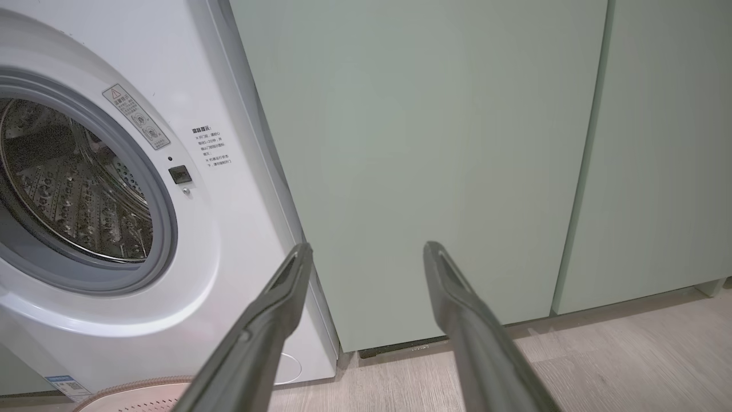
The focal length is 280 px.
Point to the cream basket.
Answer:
(132,394)

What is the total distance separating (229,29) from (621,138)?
0.535 metres

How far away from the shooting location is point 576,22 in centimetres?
31.5

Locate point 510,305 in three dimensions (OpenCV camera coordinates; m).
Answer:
(0.278, 0.146, 0.542)

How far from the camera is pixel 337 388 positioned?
0.606 meters

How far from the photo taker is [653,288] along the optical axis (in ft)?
1.803

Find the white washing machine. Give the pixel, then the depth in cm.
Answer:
(229,240), 40.6 cm

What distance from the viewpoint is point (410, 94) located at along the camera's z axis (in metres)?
0.342

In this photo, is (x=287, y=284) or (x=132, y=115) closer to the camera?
(x=287, y=284)

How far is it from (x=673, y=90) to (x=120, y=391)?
1.024 meters

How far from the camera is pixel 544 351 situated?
598mm

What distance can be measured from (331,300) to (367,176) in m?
0.237

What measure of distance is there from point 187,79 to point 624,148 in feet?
1.926

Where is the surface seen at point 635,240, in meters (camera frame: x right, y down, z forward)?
(0.476, 0.018, 0.484)

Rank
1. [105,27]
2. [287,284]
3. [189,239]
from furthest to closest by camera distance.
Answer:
1. [189,239]
2. [105,27]
3. [287,284]

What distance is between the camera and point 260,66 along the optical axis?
0.315 meters

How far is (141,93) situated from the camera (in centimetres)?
30.6

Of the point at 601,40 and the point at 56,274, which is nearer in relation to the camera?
the point at 601,40

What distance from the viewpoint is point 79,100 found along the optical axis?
321mm
